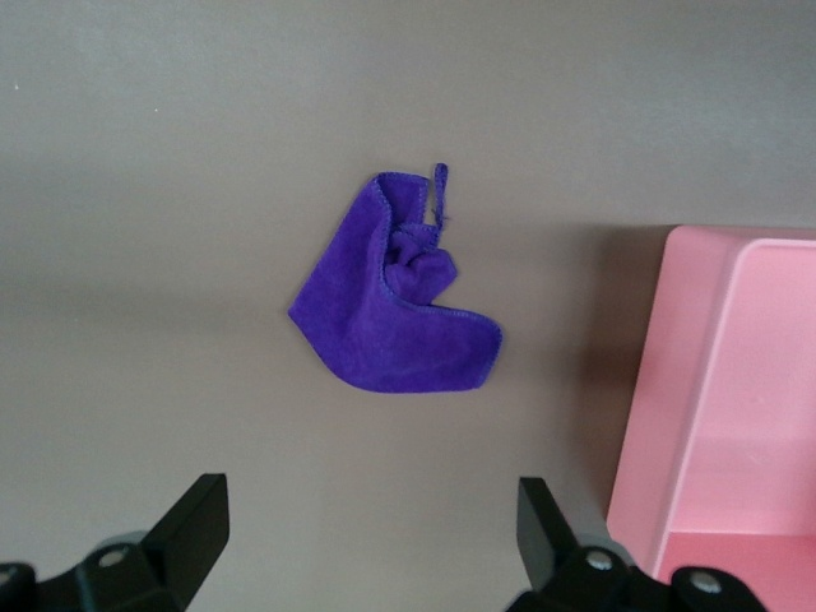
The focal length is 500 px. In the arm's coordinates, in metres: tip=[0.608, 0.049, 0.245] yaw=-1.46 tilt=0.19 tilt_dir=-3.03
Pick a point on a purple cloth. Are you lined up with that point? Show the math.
Purple cloth: pixel (364, 313)
Spot straight below the gripper: (392, 304)
Offset right in the picture ≈ -0.022 m
Offset up in the picture ≈ -0.011 m
Picture right, in the arm's axes = (cos(yaw), sin(yaw)) = (cos(-1.46), sin(-1.46)) = (0.111, -0.994)
Picture up, in the arm's axes = (-sin(yaw), cos(yaw)) = (0.994, 0.111)
Move = offset right × picture right + offset up × picture up = -0.022 × (0.111, -0.994) + (-0.011) × (0.994, 0.111) = (-0.013, 0.021) m
Goal = tip + move = (0.608, 0.049) + (-0.013, 0.021) = (0.595, 0.070) m
Distance to move = √((-0.013)² + 0.021²) = 0.025 m
Lined up (within 0.02 m)? 0.025 ≥ 0.02, so no
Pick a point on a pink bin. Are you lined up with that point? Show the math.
Pink bin: pixel (715, 483)
Spot straight below the gripper: (392, 304)
Offset right in the picture ≈ 0.302 m
Offset up in the picture ≈ -0.196 m
Picture right, in the arm's axes = (cos(yaw), sin(yaw)) = (cos(-1.46), sin(-1.46)) = (0.111, -0.994)
Picture up, in the arm's axes = (-sin(yaw), cos(yaw)) = (0.994, 0.111)
Move = offset right × picture right + offset up × picture up = 0.302 × (0.111, -0.994) + (-0.196) × (0.994, 0.111) = (-0.161, -0.322) m
Goal = tip + move = (0.608, 0.049) + (-0.161, -0.322) = (0.447, -0.273) m
Distance to move = √((-0.161)² + (-0.322)²) = 0.360 m
Lined up (within 0.02 m)? 0.360 ≥ 0.02, so no
